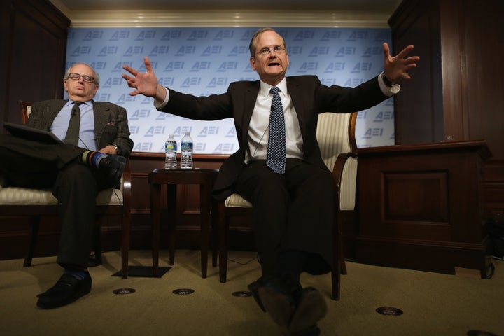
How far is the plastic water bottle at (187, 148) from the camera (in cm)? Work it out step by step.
Edge pixels: (187, 132), (186, 168)
Physical size ~ 28.5 cm
Apparent size = sqrt((187 - 186)**2 + (168 - 132)**2) = 36 px
Focal length ~ 340 px
Depth = focal length * physical size / apparent size = 340 * 28.5 / 36 = 269.2 cm
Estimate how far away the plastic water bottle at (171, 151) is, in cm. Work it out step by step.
Edge pixels: (170, 134), (170, 168)
Physical size ~ 28.1 cm
Apparent size = 168 - 134 = 34 px
Depth = focal length * physical size / apparent size = 340 * 28.1 / 34 = 281.0 cm
